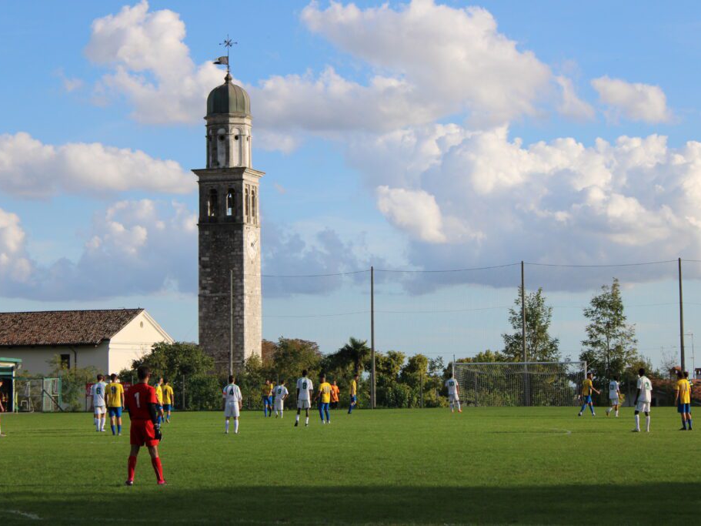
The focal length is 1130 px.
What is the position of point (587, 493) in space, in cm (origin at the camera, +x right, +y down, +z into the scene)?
(330, 321, 1585)

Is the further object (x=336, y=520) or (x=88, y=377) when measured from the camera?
(x=88, y=377)

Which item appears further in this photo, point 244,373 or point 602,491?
point 244,373

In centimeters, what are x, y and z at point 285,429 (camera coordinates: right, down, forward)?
(-198, 503, 3433)

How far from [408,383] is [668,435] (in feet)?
161

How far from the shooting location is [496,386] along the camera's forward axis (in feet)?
221

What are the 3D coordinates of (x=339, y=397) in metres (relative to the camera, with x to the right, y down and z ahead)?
(-0.64, 8.00, 67.75)

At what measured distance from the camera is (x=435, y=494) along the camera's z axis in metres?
15.8

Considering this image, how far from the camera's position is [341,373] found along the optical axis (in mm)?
72498

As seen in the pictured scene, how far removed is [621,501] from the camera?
14950 mm

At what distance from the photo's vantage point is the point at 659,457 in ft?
70.1

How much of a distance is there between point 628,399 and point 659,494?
5474cm

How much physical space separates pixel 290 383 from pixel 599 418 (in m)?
32.5

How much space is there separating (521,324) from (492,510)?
64.9 metres

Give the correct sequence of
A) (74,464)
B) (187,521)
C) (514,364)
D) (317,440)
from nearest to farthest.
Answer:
(187,521)
(74,464)
(317,440)
(514,364)

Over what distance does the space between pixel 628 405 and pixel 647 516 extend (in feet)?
185

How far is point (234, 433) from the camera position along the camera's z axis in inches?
1238

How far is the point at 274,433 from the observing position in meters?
31.5

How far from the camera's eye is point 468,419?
4189 centimetres

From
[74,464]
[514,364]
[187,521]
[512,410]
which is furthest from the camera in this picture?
[514,364]

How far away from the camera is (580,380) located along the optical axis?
6626 centimetres

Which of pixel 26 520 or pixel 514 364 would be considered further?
pixel 514 364

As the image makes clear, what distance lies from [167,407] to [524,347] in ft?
115
